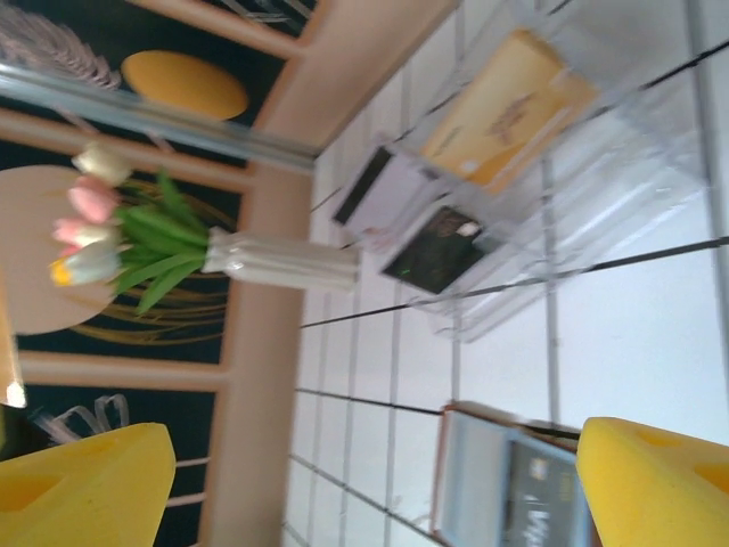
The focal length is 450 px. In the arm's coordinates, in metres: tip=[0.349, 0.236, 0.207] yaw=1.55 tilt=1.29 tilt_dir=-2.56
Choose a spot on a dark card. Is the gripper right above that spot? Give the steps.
Dark card: pixel (433, 244)
Where the gripper would land: right of the picture
Gap right in the picture ≈ -0.136 m
Gap up in the picture ≈ 0.150 m
Picture right, in the arm's axes = (cos(yaw), sin(yaw)) = (cos(1.55), sin(1.55)) = (0.021, 1.000)
Picture up, in the arm's axes = (-sin(yaw), cos(yaw)) = (-1.000, 0.021)
Move = gap right × picture right + gap up × picture up = -0.136 × (0.021, 1.000) + 0.150 × (-1.000, 0.021) = (-0.153, -0.133) m
Goal = tip + move = (0.349, 0.236) + (-0.153, -0.133) = (0.196, 0.103) m
Length of the move = √((-0.153)² + (-0.133)²) = 0.203 m
Lined up (within 0.02 m)? 0.203 ≥ 0.02, so no
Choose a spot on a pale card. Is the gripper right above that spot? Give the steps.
Pale card: pixel (387, 184)
Where the gripper would land: right of the picture
Gap right in the picture ≈ -0.136 m
Gap up in the picture ≈ 0.192 m
Picture right, in the arm's axes = (cos(yaw), sin(yaw)) = (cos(1.55), sin(1.55)) = (0.021, 1.000)
Picture up, in the arm's axes = (-sin(yaw), cos(yaw)) = (-1.000, 0.021)
Move = gap right × picture right + gap up × picture up = -0.136 × (0.021, 1.000) + 0.192 × (-1.000, 0.021) = (-0.195, -0.132) m
Goal = tip + move = (0.349, 0.236) + (-0.195, -0.132) = (0.154, 0.104) m
Length of the move = √((-0.195)² + (-0.132)²) = 0.235 m
Lined up (within 0.02 m)? 0.235 ≥ 0.02, so no
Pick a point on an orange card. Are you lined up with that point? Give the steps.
Orange card: pixel (513, 108)
Where the gripper would land: right of the picture
Gap right in the picture ≈ -0.037 m
Gap up in the picture ≈ 0.180 m
Picture right, in the arm's axes = (cos(yaw), sin(yaw)) = (cos(1.55), sin(1.55)) = (0.021, 1.000)
Picture up, in the arm's axes = (-sin(yaw), cos(yaw)) = (-1.000, 0.021)
Move = gap right × picture right + gap up × picture up = -0.037 × (0.021, 1.000) + 0.180 × (-1.000, 0.021) = (-0.181, -0.033) m
Goal = tip + move = (0.349, 0.236) + (-0.181, -0.033) = (0.168, 0.203) m
Length of the move = √((-0.181)² + (-0.033)²) = 0.184 m
Lined up (within 0.02 m)? 0.184 ≥ 0.02, so no
